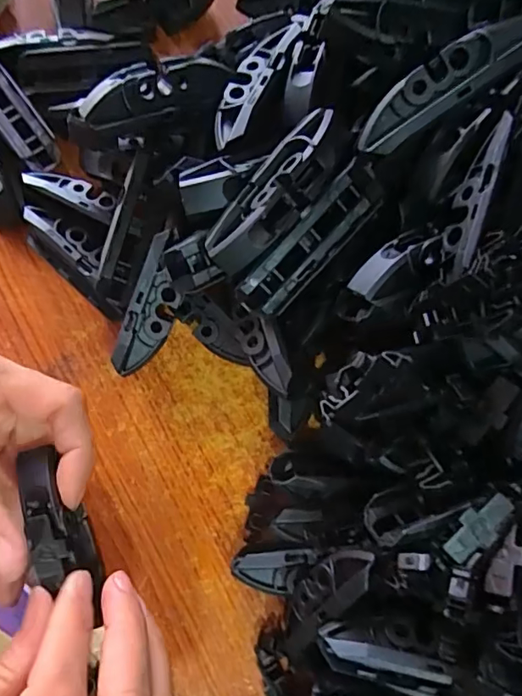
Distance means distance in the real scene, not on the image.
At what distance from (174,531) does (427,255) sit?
16.2 cm

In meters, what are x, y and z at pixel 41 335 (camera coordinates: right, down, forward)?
(-0.111, -0.006, 0.253)

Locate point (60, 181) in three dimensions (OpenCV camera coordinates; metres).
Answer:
(-0.102, -0.084, 0.258)

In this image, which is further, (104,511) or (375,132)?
(104,511)

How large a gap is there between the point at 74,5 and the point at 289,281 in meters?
0.212

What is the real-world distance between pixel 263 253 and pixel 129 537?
0.469 feet

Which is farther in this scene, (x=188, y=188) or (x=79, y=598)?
(x=188, y=188)

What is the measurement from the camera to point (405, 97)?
0.205 meters

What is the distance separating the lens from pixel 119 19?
0.287m

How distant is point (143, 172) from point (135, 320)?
0.068m

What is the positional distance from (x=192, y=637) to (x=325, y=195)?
0.198 m

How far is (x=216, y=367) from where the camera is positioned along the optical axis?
258mm

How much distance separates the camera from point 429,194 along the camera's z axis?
0.212m

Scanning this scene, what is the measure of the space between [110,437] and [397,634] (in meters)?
0.148

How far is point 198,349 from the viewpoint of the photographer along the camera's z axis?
0.259 m

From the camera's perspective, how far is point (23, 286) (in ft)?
0.845

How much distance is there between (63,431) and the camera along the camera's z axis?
0.188 m

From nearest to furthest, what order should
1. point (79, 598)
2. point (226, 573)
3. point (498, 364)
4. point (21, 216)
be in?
point (79, 598)
point (498, 364)
point (226, 573)
point (21, 216)

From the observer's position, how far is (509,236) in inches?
6.98

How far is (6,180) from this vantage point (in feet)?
0.833

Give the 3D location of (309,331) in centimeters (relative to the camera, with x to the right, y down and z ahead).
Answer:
(2.2, -0.7, 23.6)

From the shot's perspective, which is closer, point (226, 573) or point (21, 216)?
point (226, 573)

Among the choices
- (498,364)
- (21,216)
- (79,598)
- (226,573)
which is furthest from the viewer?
(21,216)
